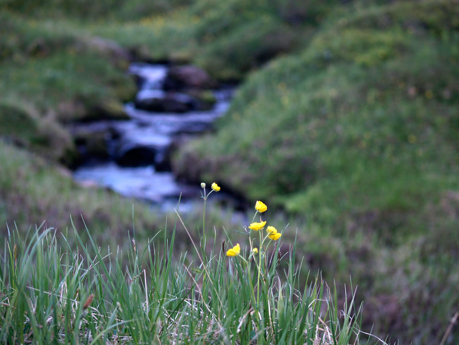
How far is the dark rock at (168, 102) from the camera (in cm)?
1235.7
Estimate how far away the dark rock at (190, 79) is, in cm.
1383.7
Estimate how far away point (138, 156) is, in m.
9.178
